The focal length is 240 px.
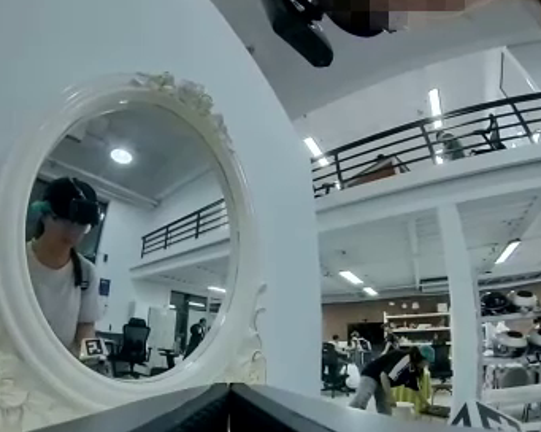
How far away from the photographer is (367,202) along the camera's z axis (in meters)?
3.119

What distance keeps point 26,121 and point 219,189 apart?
0.452 metres

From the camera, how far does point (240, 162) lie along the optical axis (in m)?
0.656

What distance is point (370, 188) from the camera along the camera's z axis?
10.172 ft

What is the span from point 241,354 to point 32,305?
1.396 ft

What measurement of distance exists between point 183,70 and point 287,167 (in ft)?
1.978

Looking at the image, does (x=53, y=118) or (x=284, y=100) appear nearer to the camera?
(x=53, y=118)

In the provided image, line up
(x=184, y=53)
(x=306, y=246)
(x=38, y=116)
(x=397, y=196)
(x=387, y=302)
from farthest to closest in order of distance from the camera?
1. (x=387, y=302)
2. (x=397, y=196)
3. (x=306, y=246)
4. (x=184, y=53)
5. (x=38, y=116)

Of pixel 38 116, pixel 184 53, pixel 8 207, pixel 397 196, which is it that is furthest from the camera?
pixel 397 196

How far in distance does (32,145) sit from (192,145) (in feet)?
1.199

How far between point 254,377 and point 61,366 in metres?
0.411

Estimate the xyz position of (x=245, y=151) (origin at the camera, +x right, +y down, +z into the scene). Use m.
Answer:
(-0.074, -0.199, 0.740)

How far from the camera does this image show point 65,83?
0.998 ft

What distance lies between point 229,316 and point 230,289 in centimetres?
6.8

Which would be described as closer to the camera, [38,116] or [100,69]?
[38,116]

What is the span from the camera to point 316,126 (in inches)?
195.95

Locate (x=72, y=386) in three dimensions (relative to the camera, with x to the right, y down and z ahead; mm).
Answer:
(-247, 209, 186)

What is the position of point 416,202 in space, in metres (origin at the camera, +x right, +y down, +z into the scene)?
(1.725, -0.205, 2.744)

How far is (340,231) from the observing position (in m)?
3.454

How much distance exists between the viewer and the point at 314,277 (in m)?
1.072

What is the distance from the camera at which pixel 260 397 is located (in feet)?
0.256

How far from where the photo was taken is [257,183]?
75.0cm

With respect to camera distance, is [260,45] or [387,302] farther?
[387,302]
